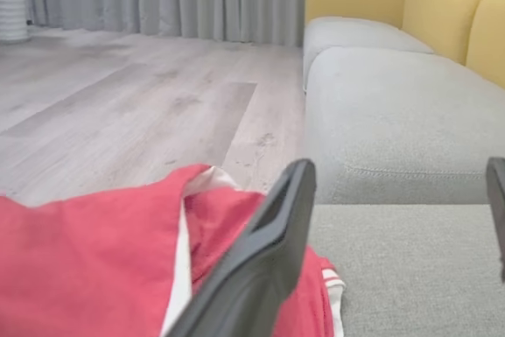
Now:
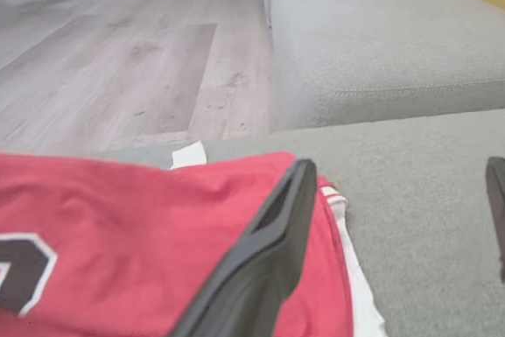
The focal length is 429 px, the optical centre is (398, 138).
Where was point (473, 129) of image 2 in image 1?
[477, 224]
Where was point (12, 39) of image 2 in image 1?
[69, 78]
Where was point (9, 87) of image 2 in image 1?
[57, 123]
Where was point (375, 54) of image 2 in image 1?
[396, 137]
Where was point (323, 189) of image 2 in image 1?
[324, 269]
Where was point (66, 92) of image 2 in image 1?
[107, 133]
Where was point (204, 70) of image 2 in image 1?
[237, 127]
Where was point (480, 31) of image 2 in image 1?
[500, 124]
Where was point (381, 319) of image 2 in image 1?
out of view
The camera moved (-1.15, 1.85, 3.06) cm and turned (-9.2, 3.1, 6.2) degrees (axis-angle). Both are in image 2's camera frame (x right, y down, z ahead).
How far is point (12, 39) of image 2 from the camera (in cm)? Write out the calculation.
Same point in image 1: (69, 78)
Lens distortion: too large to triangulate
Estimated depth ≈ 181.1 cm
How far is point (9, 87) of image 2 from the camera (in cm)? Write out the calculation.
Same point in image 1: (57, 123)
Lens distortion: too large to triangulate
Estimated depth ≈ 136.1 cm
